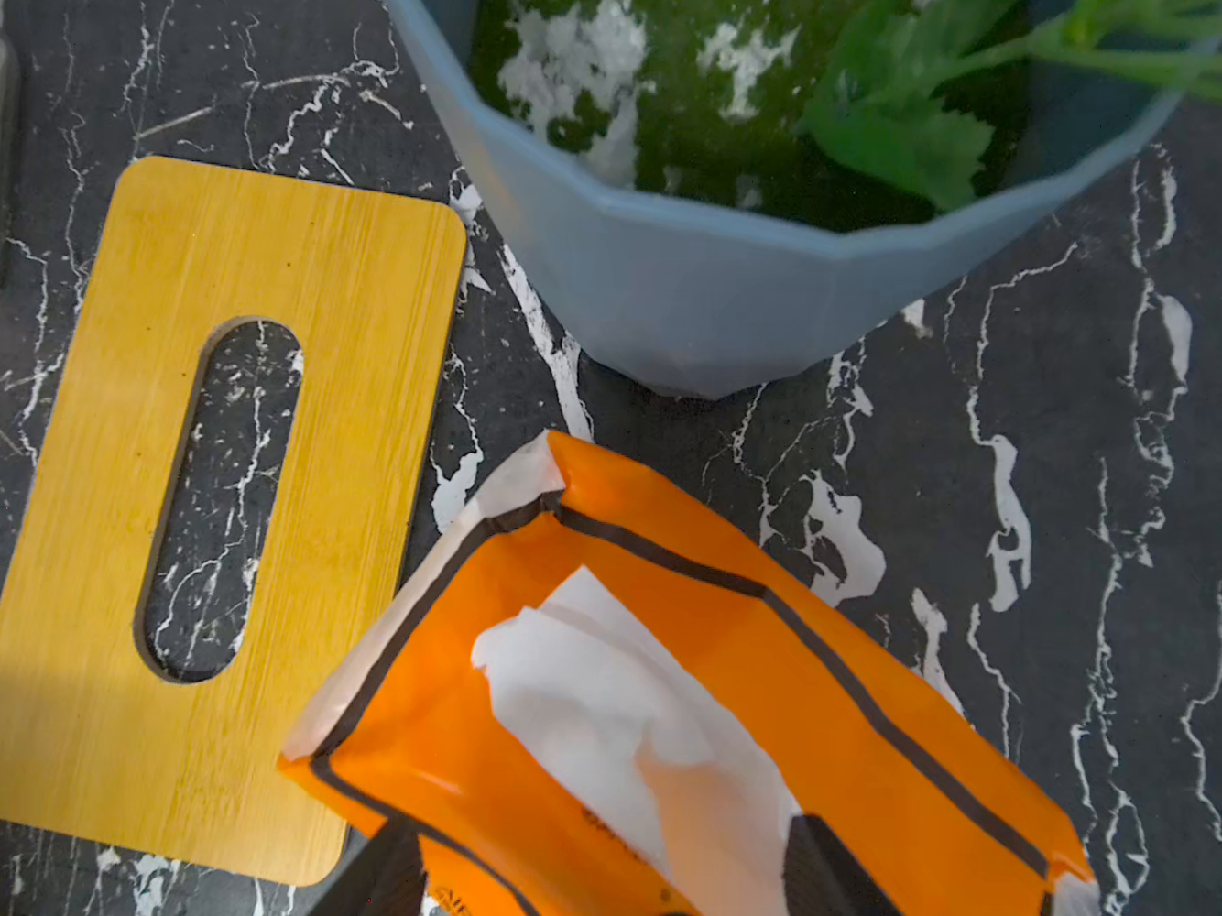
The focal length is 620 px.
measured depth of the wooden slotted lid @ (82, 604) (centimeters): 19.9
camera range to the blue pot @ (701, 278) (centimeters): 9.4
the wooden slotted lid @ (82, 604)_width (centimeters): 12.7
